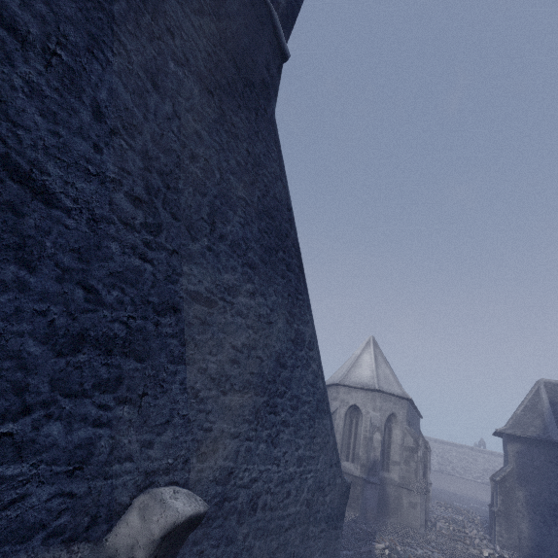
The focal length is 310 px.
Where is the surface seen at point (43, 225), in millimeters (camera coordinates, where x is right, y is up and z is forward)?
(-1584, 363, 2113)

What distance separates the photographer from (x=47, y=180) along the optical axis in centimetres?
212

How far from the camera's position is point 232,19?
3888 mm

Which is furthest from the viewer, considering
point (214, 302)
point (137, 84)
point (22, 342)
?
point (214, 302)

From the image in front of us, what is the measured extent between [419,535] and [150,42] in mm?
23490

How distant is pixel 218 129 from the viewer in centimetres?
367

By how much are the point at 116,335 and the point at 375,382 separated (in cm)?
2203

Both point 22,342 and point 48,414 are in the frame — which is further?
point 48,414

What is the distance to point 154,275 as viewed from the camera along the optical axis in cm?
292

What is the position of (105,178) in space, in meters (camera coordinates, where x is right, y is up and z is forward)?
(-1.38, 0.80, 2.49)

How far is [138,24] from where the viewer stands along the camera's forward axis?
2.72 m

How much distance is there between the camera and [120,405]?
8.58 feet

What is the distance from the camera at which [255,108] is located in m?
4.33

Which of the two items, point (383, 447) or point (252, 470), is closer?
point (252, 470)

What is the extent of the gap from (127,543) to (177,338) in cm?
164

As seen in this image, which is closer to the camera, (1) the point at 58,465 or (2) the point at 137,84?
(1) the point at 58,465

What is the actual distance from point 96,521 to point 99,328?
1.49 metres

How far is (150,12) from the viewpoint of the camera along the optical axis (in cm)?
282

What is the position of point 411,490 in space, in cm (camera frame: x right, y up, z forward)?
(816, -1299, 1914)

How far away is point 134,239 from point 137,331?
80 centimetres

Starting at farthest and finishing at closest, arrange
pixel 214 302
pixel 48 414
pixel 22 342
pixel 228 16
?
pixel 228 16 → pixel 214 302 → pixel 48 414 → pixel 22 342

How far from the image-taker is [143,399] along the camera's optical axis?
2.79 meters

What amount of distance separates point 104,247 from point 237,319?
1818mm
